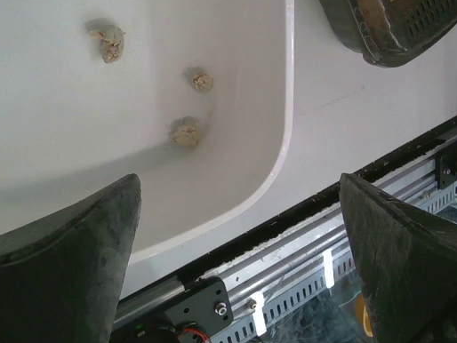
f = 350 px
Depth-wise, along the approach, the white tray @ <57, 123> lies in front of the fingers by 110 mm.
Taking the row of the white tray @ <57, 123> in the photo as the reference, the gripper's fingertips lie below it.
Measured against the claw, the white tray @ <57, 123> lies left.
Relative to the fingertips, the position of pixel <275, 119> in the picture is higher.
